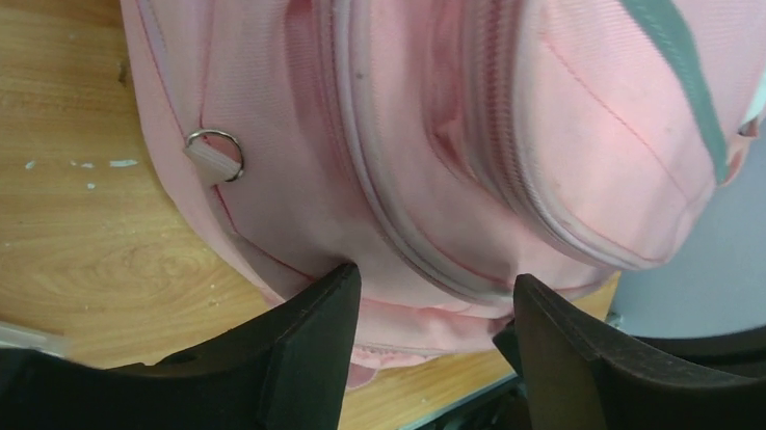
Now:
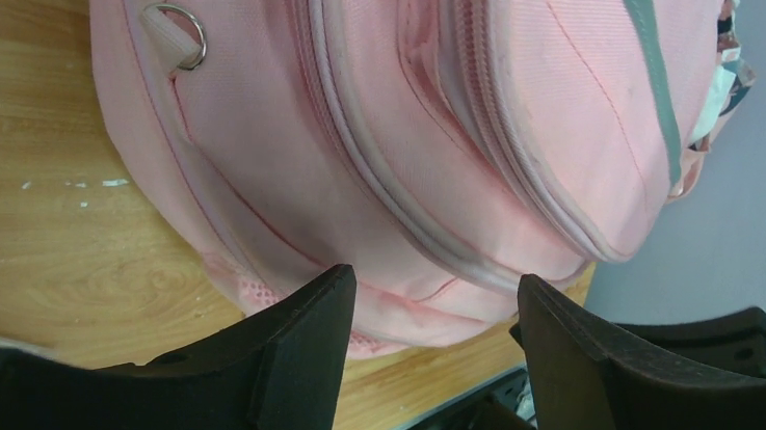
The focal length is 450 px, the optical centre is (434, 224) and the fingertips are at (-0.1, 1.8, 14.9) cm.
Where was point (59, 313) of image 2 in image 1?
[68, 299]
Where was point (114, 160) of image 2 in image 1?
[124, 142]
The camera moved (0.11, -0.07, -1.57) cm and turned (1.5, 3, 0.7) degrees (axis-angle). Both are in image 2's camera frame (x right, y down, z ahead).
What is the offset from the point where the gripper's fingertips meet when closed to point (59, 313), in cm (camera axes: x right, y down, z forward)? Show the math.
Match in image 1: (68, 299)
Lens distortion: small
Corrected for the turn = (68, 299) rotated by (-1.5, -3, -0.7) degrees = (26, 320)
Parallax in x = 26 - 59 = -33 px
Pixels from centre = 26 - 434 = -408 px
Depth = (focal length × move right - pixels from centre × move ahead) / parallax = (450 × 0.11 - (-408) × (-1.57)) / (-33) = (49.5 - 640.56) / (-33) = -591.06 / (-33) = 17.9 cm
Right of the camera ≈ -15.1 cm
Down from the camera ≈ 3.6 cm
From the fingertips = (right, down, depth) - fingertips = (-15.1, 3.6, 17.9) - (-0.1, 1.8, 14.9) = (-15.0, 1.8, 3.0) cm
If I closed now, would that point be between the fingertips? no
